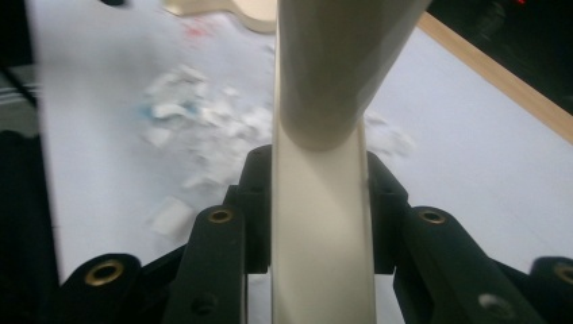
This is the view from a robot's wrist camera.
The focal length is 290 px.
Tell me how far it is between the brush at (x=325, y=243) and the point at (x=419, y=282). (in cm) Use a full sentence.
The segment joining the brush at (x=325, y=243) and the point at (x=419, y=282) has a length of 2.4 cm.
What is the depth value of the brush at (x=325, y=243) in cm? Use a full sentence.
The brush at (x=325, y=243) appears at a camera distance of 7.7 cm.
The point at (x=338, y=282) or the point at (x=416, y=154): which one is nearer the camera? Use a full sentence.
Comparing the point at (x=338, y=282) with the point at (x=416, y=154), the nearer to the camera is the point at (x=338, y=282).
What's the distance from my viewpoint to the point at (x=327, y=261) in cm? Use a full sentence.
The point at (x=327, y=261) lies at roughly 7.5 cm from the camera.
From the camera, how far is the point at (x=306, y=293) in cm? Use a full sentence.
From where the picture was taken, the point at (x=306, y=293) is about 7.1 cm away.
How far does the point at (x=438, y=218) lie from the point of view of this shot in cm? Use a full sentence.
From the viewpoint of this photo, the point at (x=438, y=218) is 7.2 cm away.
